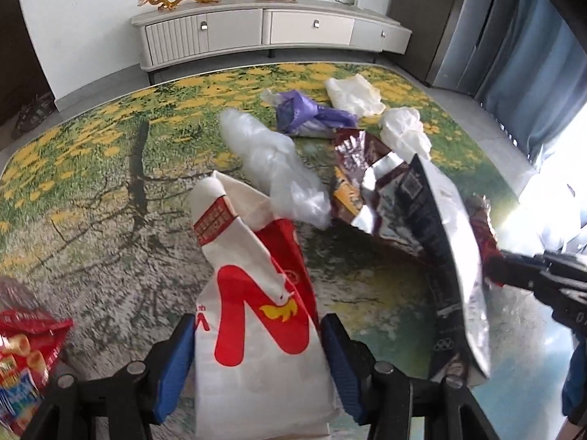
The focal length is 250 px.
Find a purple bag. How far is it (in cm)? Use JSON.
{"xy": [306, 113], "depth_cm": 16.3}
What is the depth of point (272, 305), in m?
0.11
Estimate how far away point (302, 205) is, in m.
0.12
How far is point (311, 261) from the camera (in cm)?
14.4
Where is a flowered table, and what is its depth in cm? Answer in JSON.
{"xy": [98, 221], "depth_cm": 15.3}
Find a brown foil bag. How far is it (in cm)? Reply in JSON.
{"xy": [372, 180], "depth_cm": 13.6}
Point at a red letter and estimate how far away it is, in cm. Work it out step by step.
Location: (231, 324)
Edges: (220, 315), (308, 317)
Size in the image = √((308 − 220)² + (317 − 315)²) = 88 px
Real size ≈ 3.8 cm
Distance from the camera = focal length × real size ÷ size in the image = 250 × 3.8 ÷ 88 = 10.8 cm
